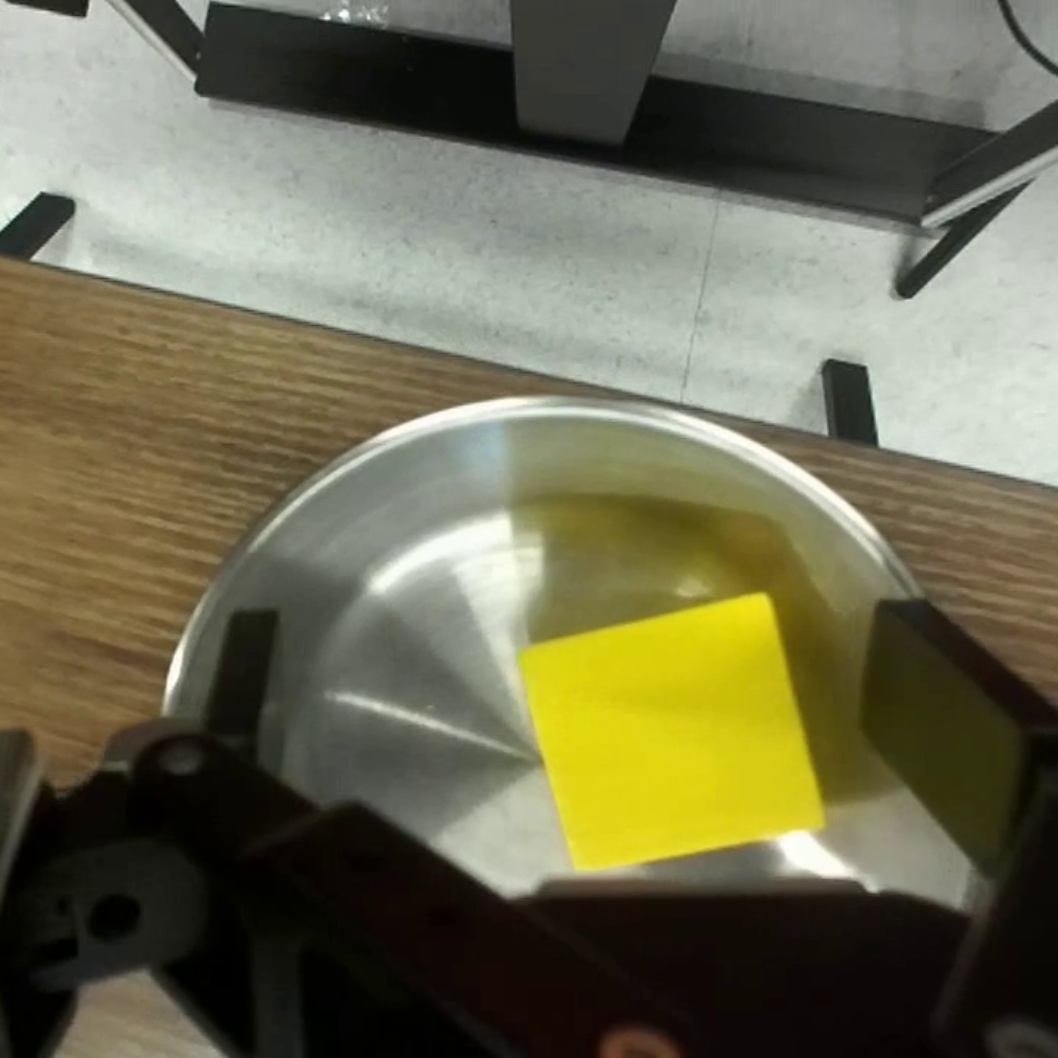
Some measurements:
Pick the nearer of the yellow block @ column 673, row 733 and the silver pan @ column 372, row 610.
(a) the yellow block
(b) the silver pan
(a) the yellow block
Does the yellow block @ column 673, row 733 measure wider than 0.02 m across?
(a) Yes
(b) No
(a) Yes
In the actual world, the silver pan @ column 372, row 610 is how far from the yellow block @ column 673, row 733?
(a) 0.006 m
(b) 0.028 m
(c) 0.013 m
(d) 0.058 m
(d) 0.058 m
